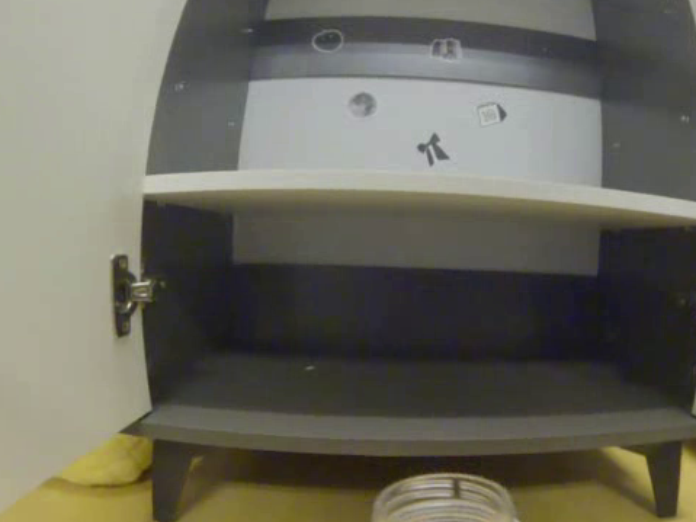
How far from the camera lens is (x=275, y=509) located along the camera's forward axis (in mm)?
403

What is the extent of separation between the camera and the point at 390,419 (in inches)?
14.47

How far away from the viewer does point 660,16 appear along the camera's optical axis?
39.6 centimetres

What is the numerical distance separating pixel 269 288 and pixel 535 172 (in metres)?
0.411

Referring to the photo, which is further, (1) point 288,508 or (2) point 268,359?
(2) point 268,359

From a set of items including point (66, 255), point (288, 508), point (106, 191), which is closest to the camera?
point (66, 255)

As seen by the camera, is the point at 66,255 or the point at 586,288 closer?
the point at 66,255

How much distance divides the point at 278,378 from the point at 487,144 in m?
0.448

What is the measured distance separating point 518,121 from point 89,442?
25.93 inches

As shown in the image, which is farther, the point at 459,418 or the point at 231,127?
the point at 231,127

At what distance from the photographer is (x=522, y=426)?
1.123ft

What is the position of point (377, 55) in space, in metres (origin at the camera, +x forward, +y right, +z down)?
(0.623, 0.029, -0.342)

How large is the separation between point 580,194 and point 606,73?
0.422 m

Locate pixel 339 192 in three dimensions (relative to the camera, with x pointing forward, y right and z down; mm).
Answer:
(336, -7, -57)

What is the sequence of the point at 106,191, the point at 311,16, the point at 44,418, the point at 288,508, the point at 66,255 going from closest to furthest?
the point at 44,418, the point at 66,255, the point at 106,191, the point at 288,508, the point at 311,16

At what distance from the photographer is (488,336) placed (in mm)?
589

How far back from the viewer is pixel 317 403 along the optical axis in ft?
1.314

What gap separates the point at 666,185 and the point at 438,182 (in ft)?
1.000

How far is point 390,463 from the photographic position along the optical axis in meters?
0.501

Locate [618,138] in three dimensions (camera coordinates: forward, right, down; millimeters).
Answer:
(543, 360, -204)

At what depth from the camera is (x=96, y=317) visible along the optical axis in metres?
0.290

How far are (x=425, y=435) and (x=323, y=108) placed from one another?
1.671 feet

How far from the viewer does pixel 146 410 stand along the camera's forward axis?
0.343m
